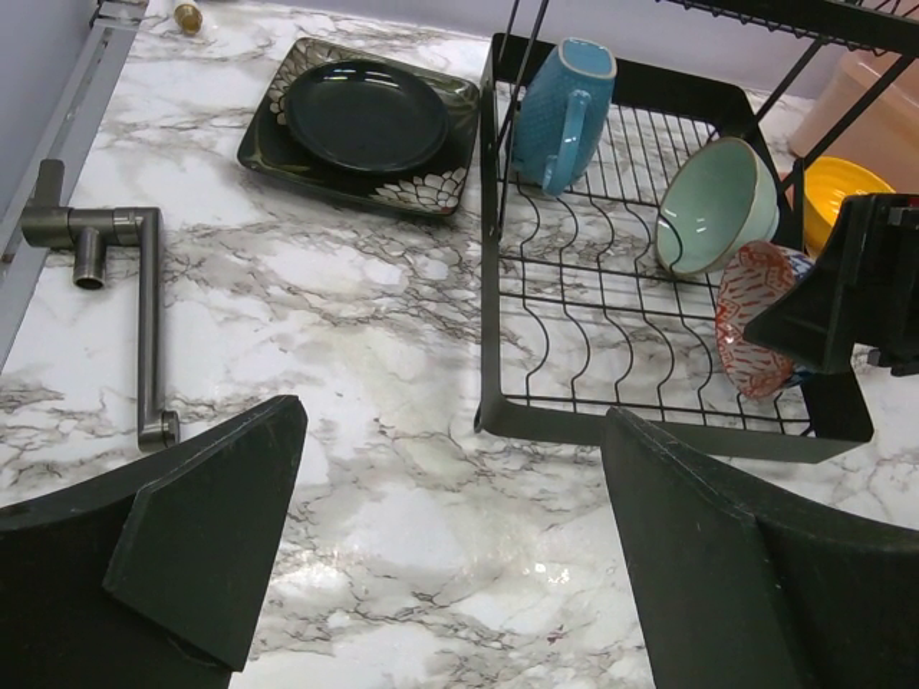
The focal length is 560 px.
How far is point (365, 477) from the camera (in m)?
0.38
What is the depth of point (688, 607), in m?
0.09
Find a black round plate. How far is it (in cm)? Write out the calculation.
Location: (365, 115)
Edges: (286, 116), (448, 116)
Apparent size = 448 - 286 = 162 px
Physical size ≈ 14.9 cm
Distance from the camera = focal length * physical size / apparent size = 560 * 14.9 / 162 = 51.5 cm
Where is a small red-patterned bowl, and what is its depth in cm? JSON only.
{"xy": [764, 269], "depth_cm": 42.3}
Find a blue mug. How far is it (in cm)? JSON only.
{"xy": [560, 125], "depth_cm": 45.9}
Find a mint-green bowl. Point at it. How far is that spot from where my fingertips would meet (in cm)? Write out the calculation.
Where the fingertips would meet: at (439, 422), depth ≈ 14.9 cm
Mint-green bowl: at (720, 204), depth ≈ 49.3 cm
Forward = object depth - fingertip depth = 49.3 - 14.9 = 34.4 cm
Right of the fingertips ≈ 23.3 cm
Down from the fingertips ≈ -14.8 cm
Distance = sqrt(forward^2 + right^2 + down^2) = sqrt(34.4^2 + 23.3^2 + (-14.8)^2) = 44.1 cm
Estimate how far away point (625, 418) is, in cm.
13.1
